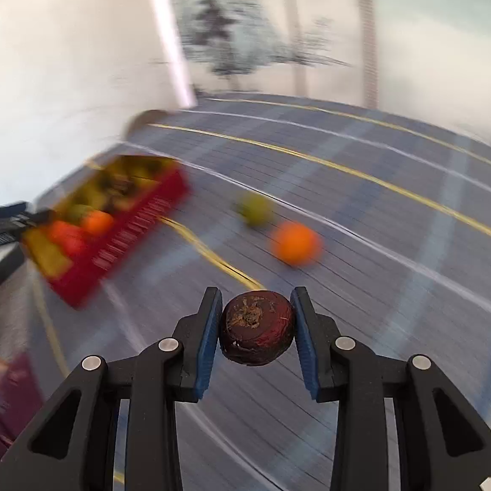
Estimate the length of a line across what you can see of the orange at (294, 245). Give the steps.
True span ~ 3.8 cm
Edge pixels: (284, 262), (307, 227)
Span in pixels = sqrt((307 - 284)**2 + (262 - 227)**2) = 42 px
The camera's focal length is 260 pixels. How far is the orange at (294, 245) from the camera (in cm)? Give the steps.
Depth = focal length * true span / span in pixels = 260 * 3.8 / 42 = 23.5 cm
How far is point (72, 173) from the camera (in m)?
0.547
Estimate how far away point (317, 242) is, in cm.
23.2
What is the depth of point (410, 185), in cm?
30.2
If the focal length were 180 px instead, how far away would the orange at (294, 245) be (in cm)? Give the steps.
Depth = focal length * true span / span in pixels = 180 * 3.8 / 42 = 16.3 cm
